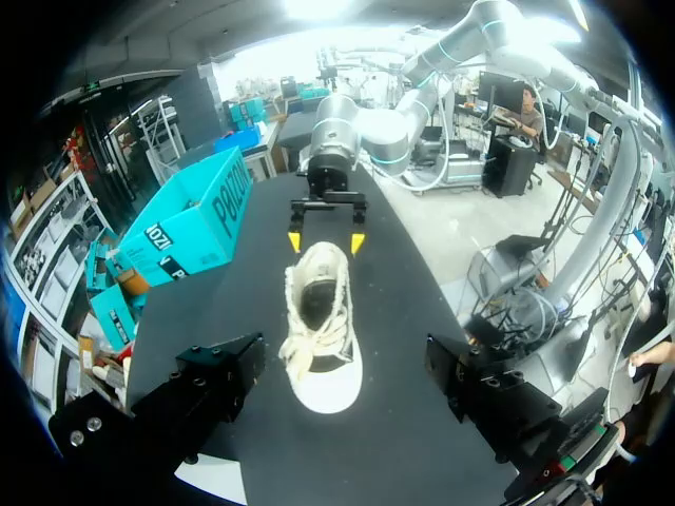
[INFO] distance from camera to the point at [165, 168] (mm): 2880
[INFO] distance from camera to the point at [342, 406] (mm): 221
[INFO] distance from camera to the point at [316, 248] (mm): 381
[INFO] distance from camera to the point at [178, 313] (mm): 373
